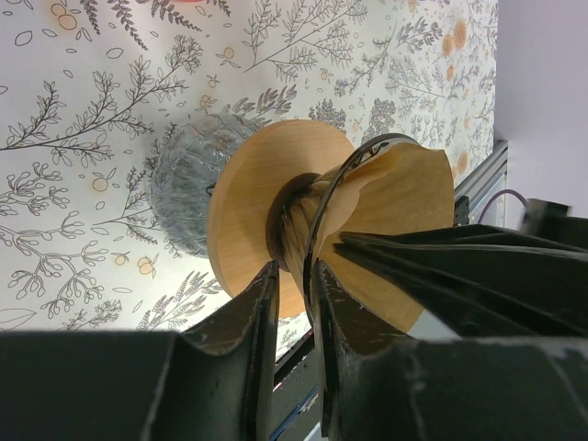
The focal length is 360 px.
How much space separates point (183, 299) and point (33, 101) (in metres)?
0.171

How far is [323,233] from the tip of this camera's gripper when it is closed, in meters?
0.026

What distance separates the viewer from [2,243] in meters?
0.203

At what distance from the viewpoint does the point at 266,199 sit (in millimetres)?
186

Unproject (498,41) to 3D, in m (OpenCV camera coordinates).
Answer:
(0.364, -0.329, 0.652)

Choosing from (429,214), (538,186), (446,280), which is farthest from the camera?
(538,186)

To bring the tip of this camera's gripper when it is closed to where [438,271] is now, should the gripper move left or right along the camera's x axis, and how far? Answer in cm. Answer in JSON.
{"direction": "right", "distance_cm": 5.8}

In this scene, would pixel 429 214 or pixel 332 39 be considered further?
pixel 332 39

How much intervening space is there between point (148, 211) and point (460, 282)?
0.690 feet

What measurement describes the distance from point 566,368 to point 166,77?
26.6cm

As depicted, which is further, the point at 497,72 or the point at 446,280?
the point at 497,72

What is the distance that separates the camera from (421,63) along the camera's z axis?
0.458 metres

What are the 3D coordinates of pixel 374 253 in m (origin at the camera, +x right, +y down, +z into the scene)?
(0.035, 0.015, 0.167)

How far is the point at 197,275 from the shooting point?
298mm

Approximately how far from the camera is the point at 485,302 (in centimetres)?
12.8

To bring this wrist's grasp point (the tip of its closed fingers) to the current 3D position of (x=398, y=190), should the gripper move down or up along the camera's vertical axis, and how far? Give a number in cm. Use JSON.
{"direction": "up", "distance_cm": 3.6}

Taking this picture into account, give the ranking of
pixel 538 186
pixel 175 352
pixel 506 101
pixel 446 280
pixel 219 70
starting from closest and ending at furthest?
1. pixel 175 352
2. pixel 446 280
3. pixel 219 70
4. pixel 506 101
5. pixel 538 186

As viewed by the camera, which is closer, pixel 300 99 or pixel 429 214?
pixel 429 214

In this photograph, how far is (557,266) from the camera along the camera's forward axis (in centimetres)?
10.9

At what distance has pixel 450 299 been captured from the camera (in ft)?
0.455

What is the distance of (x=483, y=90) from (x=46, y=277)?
2.179ft

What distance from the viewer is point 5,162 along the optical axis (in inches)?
7.71

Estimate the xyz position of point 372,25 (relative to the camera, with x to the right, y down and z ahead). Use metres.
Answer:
(0.077, -0.208, 0.378)

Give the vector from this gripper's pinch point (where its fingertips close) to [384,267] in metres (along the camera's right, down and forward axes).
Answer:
(0.041, 0.001, 0.014)

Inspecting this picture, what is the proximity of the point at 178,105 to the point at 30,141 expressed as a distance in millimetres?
93

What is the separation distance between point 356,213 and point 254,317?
0.368ft

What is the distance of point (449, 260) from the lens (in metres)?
0.141
